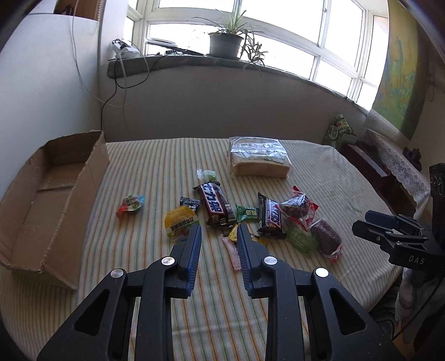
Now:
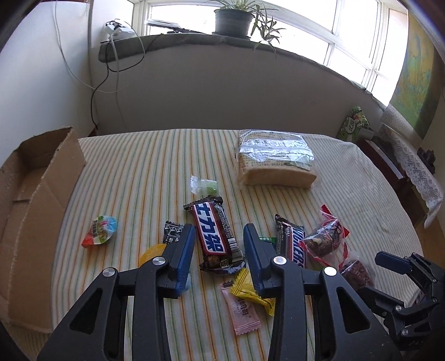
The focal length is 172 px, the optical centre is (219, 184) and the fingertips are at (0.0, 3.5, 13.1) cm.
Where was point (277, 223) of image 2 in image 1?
[259, 198]
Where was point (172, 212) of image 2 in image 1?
[184, 191]
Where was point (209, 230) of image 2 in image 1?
[212, 199]
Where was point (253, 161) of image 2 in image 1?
[240, 157]
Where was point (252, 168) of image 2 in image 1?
[239, 162]
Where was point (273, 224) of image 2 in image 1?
[256, 200]
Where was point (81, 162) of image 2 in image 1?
[107, 160]
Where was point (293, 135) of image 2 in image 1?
[271, 139]
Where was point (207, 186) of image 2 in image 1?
[208, 174]
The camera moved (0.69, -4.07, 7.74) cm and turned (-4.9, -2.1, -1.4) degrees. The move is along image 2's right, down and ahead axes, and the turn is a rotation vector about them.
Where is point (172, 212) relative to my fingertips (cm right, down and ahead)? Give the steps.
In image 1: (184, 191)
Lens distortion: small
With the camera's turn undone = (184, 191) rotated by (4.9, 2.1, 1.4) degrees = (191, 176)
Disparity in y = 176 - 212 = -36 px
Pixels from centre = 176 - 184 = -8 px
Depth = (focal length * move down - pixels from centre * move ahead) / disparity = (172 * (-4.07) - (-8) * 7.74) / (-36) = (-700.04 - (-61.92)) / (-36) = -638.12 / (-36) = 17.7 cm
Right of the camera ≈ -5.0 cm
Down from the camera ≈ 3.0 cm
Offset = (right, down, depth) - fingertips = (-5.0, 3.0, 17.7) - (0.0, 3.5, 13.1) = (-5.0, -0.5, 4.6) cm
Between the fingers? no
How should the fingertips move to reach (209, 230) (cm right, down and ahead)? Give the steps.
In image 1: (212, 199)
Lens distortion: small
With the camera's turn undone = (212, 199) rotated by (4.9, 2.1, 1.4) degrees = (218, 184)
Disparity in y = 184 - 230 = -46 px
Pixels from centre = 184 - 184 = 0 px
Depth = (focal length * move down - pixels from centre * move ahead) / disparity = (172 * (-4.07) - 0 * 7.74) / (-46) = (-700.04 - 0) / (-46) = -700.04 / (-46) = 15.2 cm
Right of the camera = (x - centre x) * depth / focal length = (209 - 219) * 15.2 / 172 = -0.9 cm
Down from the camera = (y - centre y) * depth / focal length = (230 - 184) * 15.2 / 172 = 4.1 cm
Offset = (right, down, depth) - fingertips = (-0.9, 4.1, 15.2) - (0.0, 3.5, 13.1) = (-0.9, 0.6, 2.1) cm
Between the fingers? no
